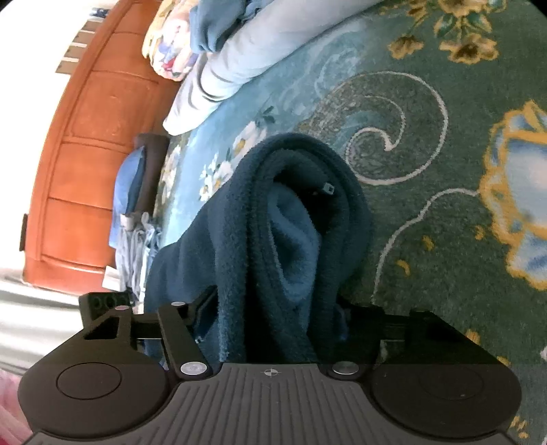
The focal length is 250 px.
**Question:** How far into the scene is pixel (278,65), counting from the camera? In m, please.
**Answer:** 0.285 m

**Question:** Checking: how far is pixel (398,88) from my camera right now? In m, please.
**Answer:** 0.136 m

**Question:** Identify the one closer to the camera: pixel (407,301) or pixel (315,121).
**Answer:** Pixel (407,301)

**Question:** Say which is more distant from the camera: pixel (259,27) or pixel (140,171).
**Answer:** Pixel (140,171)

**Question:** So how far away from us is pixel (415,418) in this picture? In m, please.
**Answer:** 0.036 m

